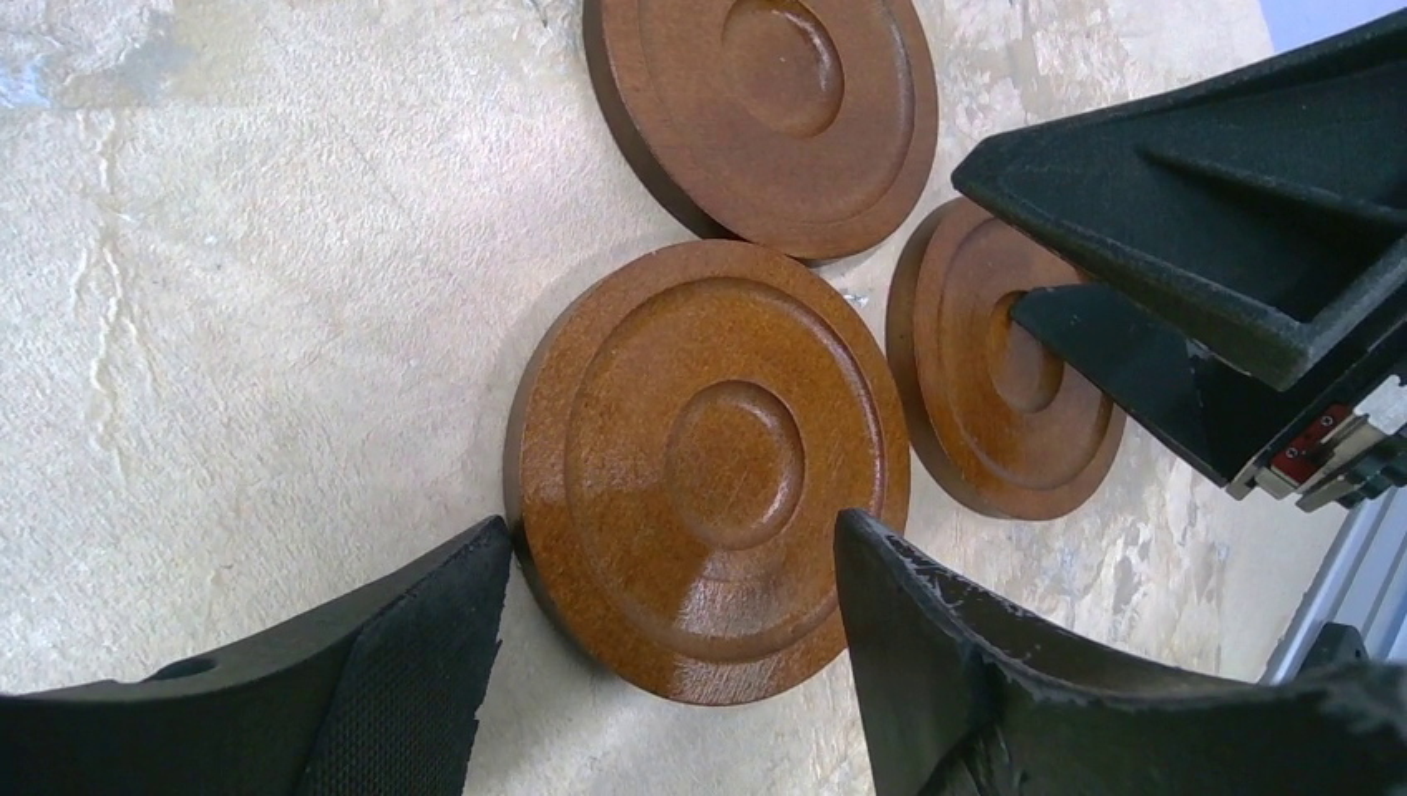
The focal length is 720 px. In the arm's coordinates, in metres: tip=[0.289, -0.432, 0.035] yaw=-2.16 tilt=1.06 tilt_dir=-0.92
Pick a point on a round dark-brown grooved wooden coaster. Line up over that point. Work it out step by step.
Round dark-brown grooved wooden coaster: at (707, 465)
Going straight down, the gripper lands at: (652, 524)
Offset right in the image ≈ 0.015 m
Offset up in the image ≈ 0.014 m
Image right, in the arm's axes = (cos(yaw), sin(yaw)) = (cos(-2.16), sin(-2.16)) = (-0.556, -0.831)
Image up, in the arm's axes = (-sin(yaw), cos(yaw)) = (0.831, -0.556)
Move = offset right · image right + offset up · image up = 0.015 · (-0.556, -0.831) + 0.014 · (0.831, -0.556) = (0.003, -0.020) m
New position = tip + move = (0.289, -0.432) + (0.003, -0.020) = (0.292, -0.452) m
Length of the move = √(0.003² + (-0.020)²) = 0.02022 m
Lined up to begin with (within 0.02 m)? 0.02022 ≥ 0.02, so no
